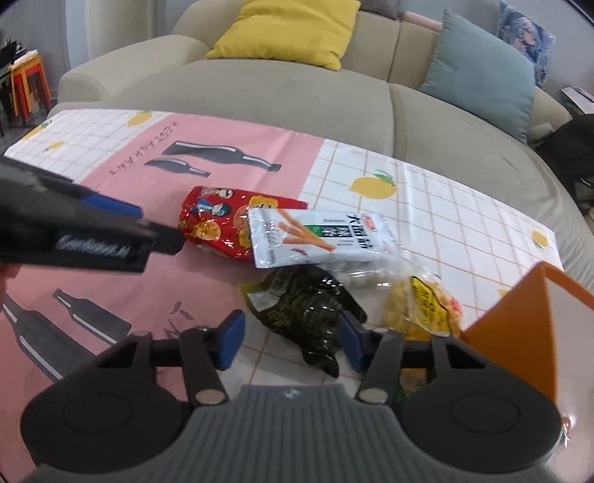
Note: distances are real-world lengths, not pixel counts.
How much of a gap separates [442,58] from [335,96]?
548 mm

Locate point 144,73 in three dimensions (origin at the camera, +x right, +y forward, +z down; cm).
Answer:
(-47.2, 65.6, -56.2)

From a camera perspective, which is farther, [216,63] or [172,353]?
[216,63]

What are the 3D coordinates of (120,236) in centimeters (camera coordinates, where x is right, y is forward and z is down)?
(-7.1, 9.8, -0.6)

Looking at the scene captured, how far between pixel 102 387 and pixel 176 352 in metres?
0.03

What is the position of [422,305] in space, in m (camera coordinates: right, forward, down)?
(0.099, 0.194, 0.043)

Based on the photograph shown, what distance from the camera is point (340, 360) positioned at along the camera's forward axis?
198 millimetres

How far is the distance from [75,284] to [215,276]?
0.468 ft

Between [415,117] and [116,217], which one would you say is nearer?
[116,217]

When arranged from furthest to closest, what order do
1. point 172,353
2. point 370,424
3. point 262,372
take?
1. point 262,372
2. point 172,353
3. point 370,424

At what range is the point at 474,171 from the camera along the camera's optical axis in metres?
0.45

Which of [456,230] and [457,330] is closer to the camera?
[457,330]

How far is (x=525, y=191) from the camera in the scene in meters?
0.45

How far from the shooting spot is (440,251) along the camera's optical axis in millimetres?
289

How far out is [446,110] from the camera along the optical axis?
0.67m

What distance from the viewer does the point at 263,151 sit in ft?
1.22

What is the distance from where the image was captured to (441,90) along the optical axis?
74.2cm

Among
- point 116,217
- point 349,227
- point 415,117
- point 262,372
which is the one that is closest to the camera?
point 116,217

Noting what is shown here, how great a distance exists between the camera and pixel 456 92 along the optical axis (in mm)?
720

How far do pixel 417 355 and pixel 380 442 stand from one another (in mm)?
45

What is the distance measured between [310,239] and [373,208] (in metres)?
0.13

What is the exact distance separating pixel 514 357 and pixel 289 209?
216mm

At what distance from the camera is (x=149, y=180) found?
0.31 m
